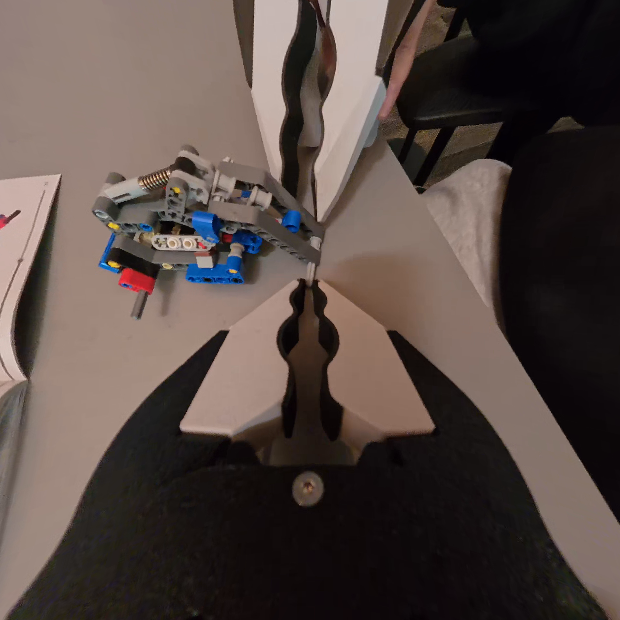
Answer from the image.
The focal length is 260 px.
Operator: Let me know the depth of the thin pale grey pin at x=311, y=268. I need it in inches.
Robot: Around 6.1 in.
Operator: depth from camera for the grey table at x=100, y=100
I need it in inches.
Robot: Maybe 7.5 in.
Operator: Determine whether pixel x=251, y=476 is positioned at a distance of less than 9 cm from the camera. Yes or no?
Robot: Yes
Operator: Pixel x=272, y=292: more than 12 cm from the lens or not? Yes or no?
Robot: Yes
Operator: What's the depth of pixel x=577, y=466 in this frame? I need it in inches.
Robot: Roughly 5.1 in from the viewpoint.
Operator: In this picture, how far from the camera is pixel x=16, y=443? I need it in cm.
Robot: 13.3 cm.
